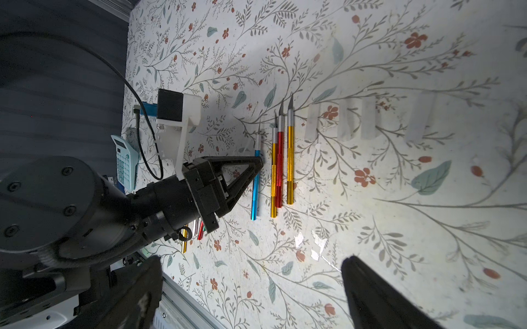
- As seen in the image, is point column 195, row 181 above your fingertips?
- yes
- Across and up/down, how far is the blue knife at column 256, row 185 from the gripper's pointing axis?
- left 0.001 m, down 0.059 m
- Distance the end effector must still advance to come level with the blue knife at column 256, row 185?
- 0.161 m
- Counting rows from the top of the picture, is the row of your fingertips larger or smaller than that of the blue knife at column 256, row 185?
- larger
